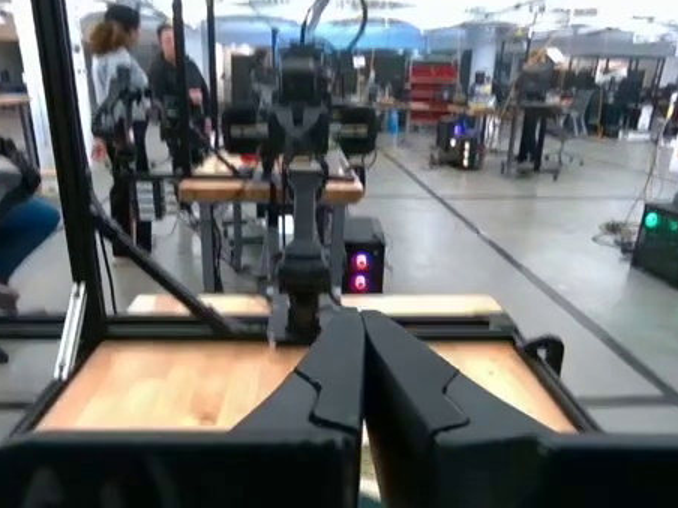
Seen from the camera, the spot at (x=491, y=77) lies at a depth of 5.2 metres.
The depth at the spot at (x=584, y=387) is 2.1 metres.
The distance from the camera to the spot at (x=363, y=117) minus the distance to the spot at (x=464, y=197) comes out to -4.3 metres.
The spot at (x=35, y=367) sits 2.0 metres from the camera.
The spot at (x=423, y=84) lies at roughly 5.2 metres from the camera.
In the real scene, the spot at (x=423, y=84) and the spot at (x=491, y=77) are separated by 0.7 metres, point to point.
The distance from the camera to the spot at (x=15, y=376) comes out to 2.0 metres.
